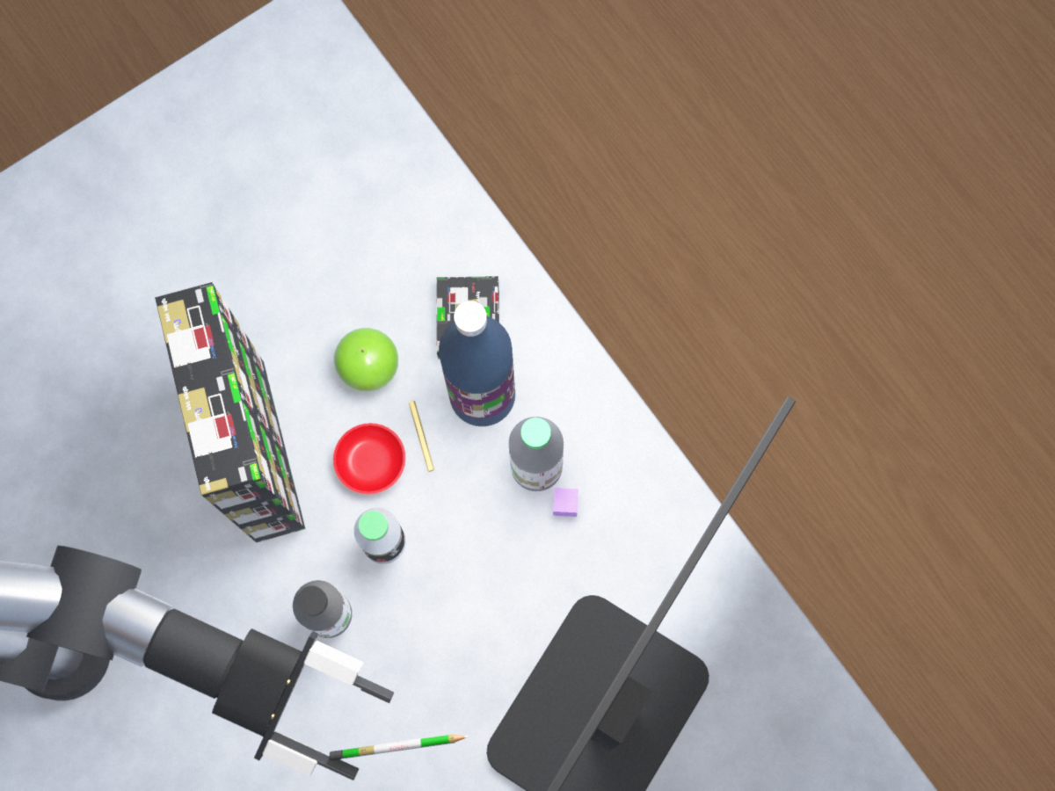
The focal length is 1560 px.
Identify the one closer to the camera: the pen near <396, 746> or the bottle near <380, 535>.
Answer:
pen
Depth-wise, which is further back, the point at <666, 697> or the point at <136, 656>?
Answer:
point at <666, 697>
Please report the distance between the lens and the point at <886, 272>. Answer in feet. Leave out the unit.
Answer:
8.7
The bottle near <380, 535> from the pen near <396, 746>, distance (feet)? Leave out the unit.
Answer:
1.0
Give me the depth of the point at <206, 377>. Answer in feet. Leave out the unit.
Answer:
4.9
Check which of the point at <367, 536> and the point at <942, 226> is farther from the camera.
Answer:
point at <942, 226>
